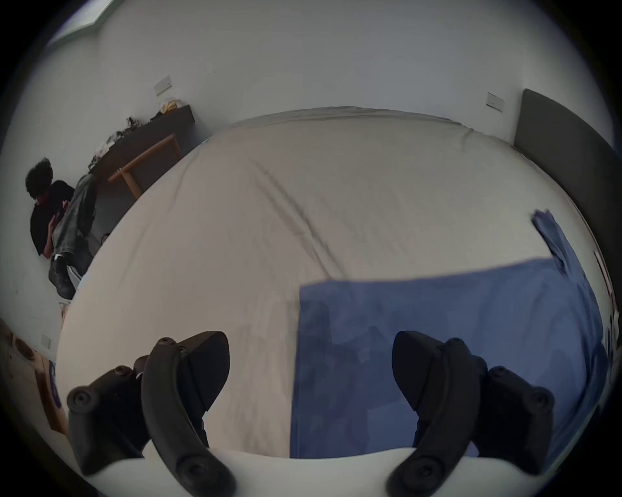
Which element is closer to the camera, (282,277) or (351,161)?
(282,277)

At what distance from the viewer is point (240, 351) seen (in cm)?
14.1

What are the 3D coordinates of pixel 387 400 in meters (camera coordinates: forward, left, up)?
(0.103, -0.059, -0.117)

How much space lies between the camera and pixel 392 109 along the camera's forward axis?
2.567 feet

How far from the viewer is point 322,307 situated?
0.535 ft

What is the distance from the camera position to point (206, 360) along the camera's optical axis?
66 millimetres

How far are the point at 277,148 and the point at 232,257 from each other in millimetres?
360

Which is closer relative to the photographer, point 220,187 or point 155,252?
point 155,252

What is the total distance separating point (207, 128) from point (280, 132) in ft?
2.745

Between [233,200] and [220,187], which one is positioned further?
[220,187]

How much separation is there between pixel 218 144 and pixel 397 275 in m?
0.763

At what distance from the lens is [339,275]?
0.182 metres

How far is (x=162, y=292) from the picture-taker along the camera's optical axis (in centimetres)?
18.8

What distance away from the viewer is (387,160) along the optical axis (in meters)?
0.339

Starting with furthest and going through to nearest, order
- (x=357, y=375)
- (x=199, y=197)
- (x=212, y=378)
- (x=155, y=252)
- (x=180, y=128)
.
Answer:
(x=180, y=128) > (x=199, y=197) > (x=155, y=252) > (x=357, y=375) > (x=212, y=378)

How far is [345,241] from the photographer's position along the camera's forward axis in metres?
0.210

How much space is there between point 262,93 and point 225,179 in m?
0.864

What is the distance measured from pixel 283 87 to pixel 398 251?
109.7 cm

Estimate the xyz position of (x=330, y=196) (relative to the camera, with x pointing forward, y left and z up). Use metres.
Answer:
(0.269, -0.030, 0.080)

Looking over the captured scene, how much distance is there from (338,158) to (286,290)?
1.004 feet

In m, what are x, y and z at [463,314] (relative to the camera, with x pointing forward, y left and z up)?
(0.135, -0.152, -0.065)

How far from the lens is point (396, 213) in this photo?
0.233 metres

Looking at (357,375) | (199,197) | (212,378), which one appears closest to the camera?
(212,378)
